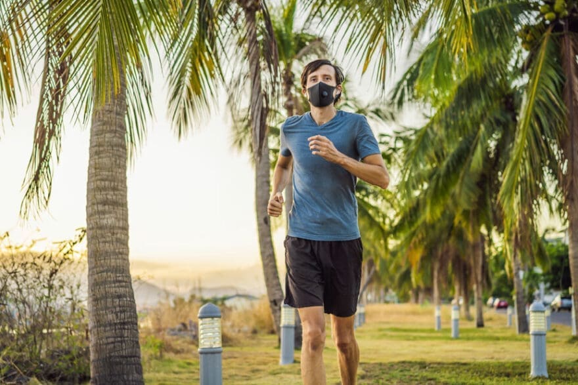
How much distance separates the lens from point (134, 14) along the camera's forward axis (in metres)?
4.97

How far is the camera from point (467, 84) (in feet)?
50.2

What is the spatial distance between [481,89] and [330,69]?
37.7 ft

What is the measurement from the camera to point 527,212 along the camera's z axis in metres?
11.3

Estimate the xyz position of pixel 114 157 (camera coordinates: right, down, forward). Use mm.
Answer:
(-1584, -316, 6820)

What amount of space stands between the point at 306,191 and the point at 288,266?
1.57 ft

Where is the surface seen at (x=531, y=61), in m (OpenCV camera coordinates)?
(4.55, -2.45, 14.08)

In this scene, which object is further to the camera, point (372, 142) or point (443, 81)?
point (443, 81)

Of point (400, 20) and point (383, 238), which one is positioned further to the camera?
point (383, 238)

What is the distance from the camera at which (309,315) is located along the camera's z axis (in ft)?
14.4

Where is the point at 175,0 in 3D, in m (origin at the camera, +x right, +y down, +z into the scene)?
(-0.91, -1.55, 6.05)

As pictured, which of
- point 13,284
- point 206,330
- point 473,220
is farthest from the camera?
point 473,220

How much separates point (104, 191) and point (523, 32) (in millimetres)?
9617

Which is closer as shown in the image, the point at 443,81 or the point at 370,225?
the point at 443,81

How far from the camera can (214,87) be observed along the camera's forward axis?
8.40 metres

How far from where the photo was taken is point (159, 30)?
5.32m

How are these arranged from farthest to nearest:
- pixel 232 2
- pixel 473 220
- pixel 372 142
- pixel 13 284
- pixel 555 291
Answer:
pixel 555 291, pixel 473 220, pixel 232 2, pixel 13 284, pixel 372 142

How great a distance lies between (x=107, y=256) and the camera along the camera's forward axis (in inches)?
263

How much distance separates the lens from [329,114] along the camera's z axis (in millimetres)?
4598

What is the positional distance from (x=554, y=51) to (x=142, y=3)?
726cm

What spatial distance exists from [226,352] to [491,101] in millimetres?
8105

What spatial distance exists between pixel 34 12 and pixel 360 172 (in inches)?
105

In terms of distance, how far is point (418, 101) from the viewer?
16.1 meters
